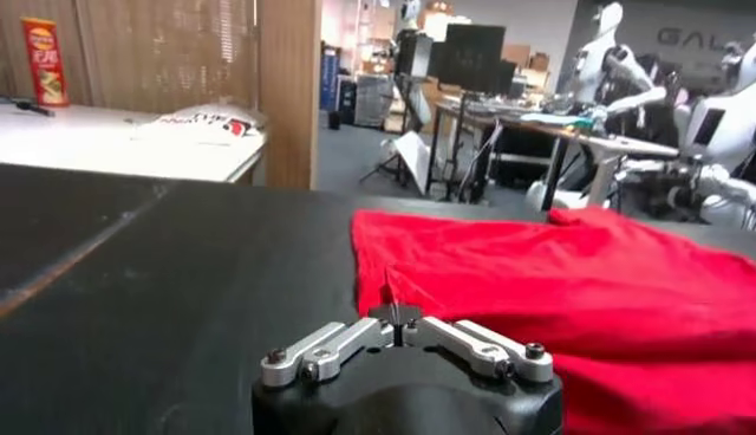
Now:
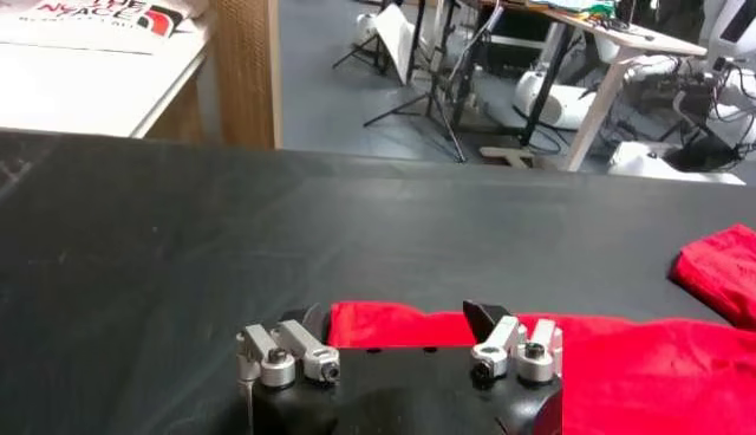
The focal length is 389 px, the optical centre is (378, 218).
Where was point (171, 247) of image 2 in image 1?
[252, 226]
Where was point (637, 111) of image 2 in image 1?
[647, 215]
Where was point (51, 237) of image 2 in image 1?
[183, 218]
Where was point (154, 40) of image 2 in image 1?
[232, 137]
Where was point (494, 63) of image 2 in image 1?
[505, 176]
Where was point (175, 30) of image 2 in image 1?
[245, 133]
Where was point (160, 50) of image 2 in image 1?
[235, 143]
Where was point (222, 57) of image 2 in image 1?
[272, 161]
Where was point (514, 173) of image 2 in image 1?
[485, 207]
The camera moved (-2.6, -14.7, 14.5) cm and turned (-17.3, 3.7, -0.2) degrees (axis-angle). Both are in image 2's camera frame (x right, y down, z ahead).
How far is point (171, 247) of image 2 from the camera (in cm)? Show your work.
Same point in image 1: (252, 226)
Lens distortion: small
Corrected for the turn = (252, 226) rotated by (17.3, -3.7, 0.2) degrees = (218, 104)
Shift in y = 104 - 247 = -143 px
Pixels from centre = 104 - 218 = -114 px
Depth = (focal length * move down - pixels from centre * move ahead) / shift = (389 * (-14.7) - (-114) * 14.5) / (-143) = (-5718.3 - (-1653)) / (-143) = -4065.3 / (-143) = 28.4 cm
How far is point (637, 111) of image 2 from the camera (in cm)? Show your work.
Same point in image 1: (647, 215)
Lens distortion: small
Corrected for the turn = (647, 215) rotated by (17.3, -3.7, 0.2) degrees = (623, 97)
Shift in x = 623 - 637 = -14 px
Pixels from centre = 623 - 378 = 245 px
Depth = (focal length * move right - pixels from centre * move ahead) / shift = (389 * (-2.6) - 245 * 14.5) / (-14) = (-1011.4 - 3552.5) / (-14) = -4563.9 / (-14) = 326.0 cm
